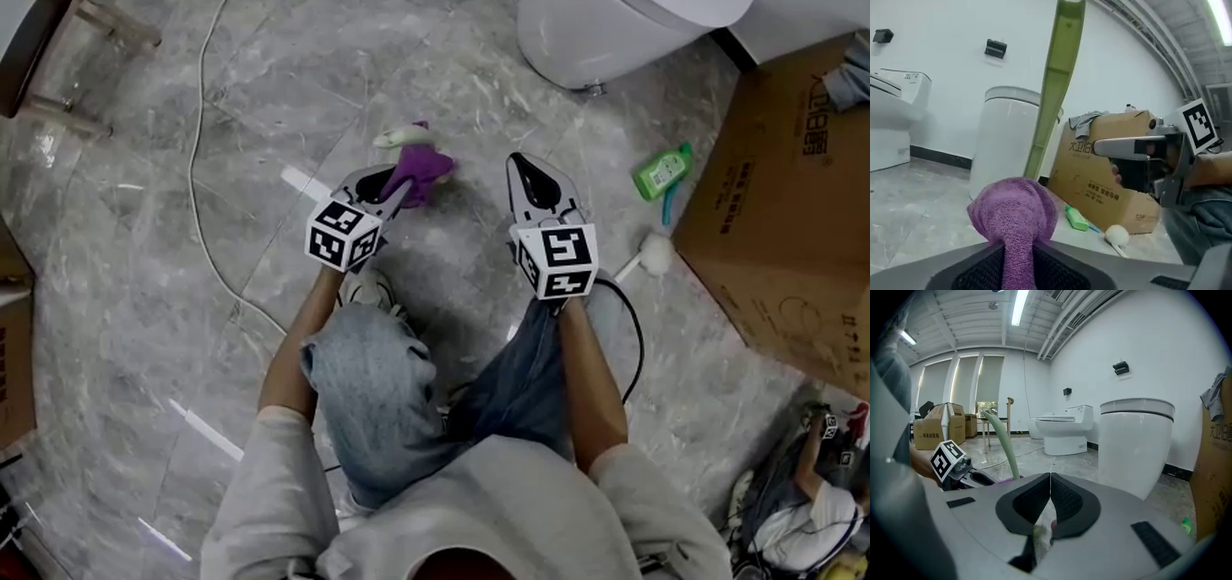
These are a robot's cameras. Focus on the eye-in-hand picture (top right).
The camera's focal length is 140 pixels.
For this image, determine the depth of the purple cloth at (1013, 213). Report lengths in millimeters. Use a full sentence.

The purple cloth at (1013, 213) has a depth from the camera of 98 millimetres.

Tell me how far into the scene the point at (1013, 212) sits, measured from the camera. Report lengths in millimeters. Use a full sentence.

Seen from the camera, the point at (1013, 212) lies at a depth of 99 millimetres.

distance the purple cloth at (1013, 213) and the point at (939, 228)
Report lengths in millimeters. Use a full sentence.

The Euclidean distance from the purple cloth at (1013, 213) to the point at (939, 228) measures 362 millimetres.

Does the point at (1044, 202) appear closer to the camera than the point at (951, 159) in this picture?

Yes

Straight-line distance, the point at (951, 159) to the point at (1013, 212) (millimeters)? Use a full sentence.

The 3D distance between the point at (951, 159) and the point at (1013, 212) comes to 1150 millimetres.

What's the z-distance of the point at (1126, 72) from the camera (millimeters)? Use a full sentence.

The point at (1126, 72) lies at roughly 1754 millimetres from the camera.

